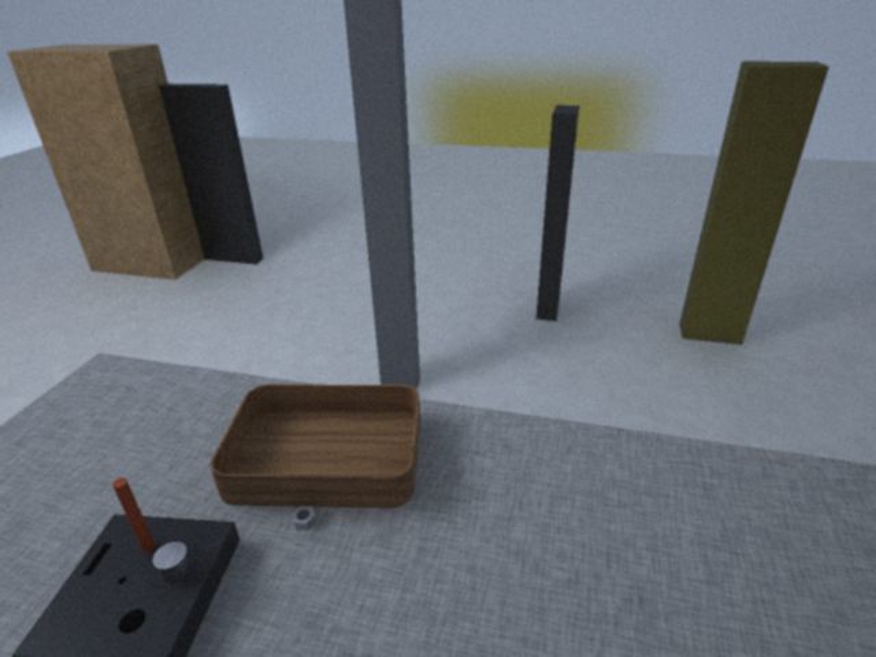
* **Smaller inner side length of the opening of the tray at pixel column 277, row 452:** 9.0 cm
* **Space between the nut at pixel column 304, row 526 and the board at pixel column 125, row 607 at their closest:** 3.2 cm
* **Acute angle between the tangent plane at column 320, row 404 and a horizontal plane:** 88 degrees
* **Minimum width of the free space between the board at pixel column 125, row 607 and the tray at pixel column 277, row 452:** 2.5 cm
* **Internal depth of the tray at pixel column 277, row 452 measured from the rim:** 2.5 cm
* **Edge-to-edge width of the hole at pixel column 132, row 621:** 1.3 cm
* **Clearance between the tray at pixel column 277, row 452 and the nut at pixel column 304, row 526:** 0.5 cm
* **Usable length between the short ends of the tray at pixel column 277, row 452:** 12.6 cm
